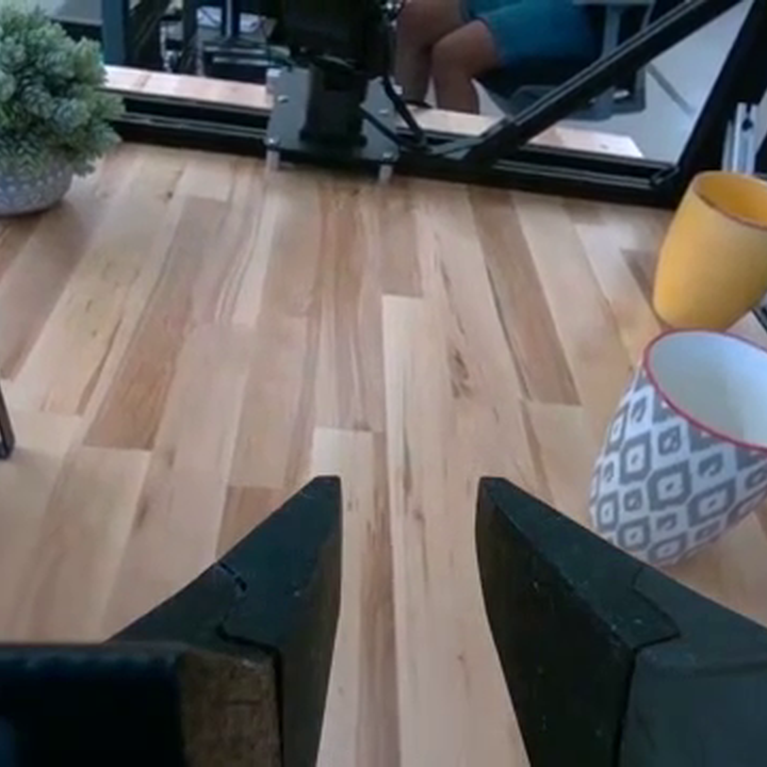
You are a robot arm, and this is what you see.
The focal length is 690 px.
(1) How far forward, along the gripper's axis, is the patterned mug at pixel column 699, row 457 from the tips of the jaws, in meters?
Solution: 0.179
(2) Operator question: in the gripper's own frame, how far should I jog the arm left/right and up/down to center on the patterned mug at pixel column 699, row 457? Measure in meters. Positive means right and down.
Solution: [0.141, 0.077]
